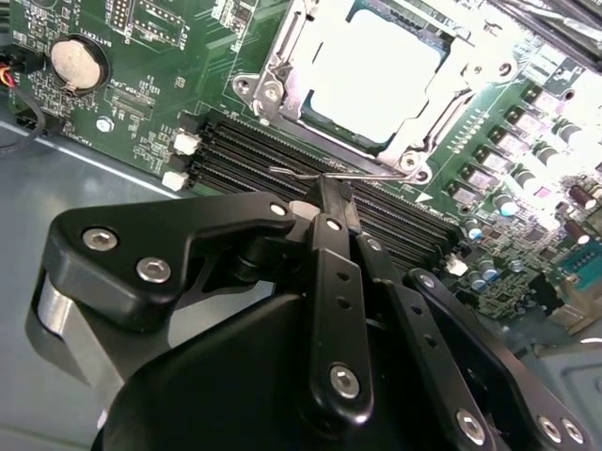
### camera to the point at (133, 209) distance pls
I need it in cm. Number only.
8.4

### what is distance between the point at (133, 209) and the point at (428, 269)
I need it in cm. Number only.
16.4

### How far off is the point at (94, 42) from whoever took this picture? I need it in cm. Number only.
15.4

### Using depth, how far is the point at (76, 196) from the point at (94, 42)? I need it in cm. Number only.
6.7

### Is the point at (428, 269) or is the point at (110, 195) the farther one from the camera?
point at (428, 269)

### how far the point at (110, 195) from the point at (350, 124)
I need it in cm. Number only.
11.5

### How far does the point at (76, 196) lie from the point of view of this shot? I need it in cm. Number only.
16.7

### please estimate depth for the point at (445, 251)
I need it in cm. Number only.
19.7

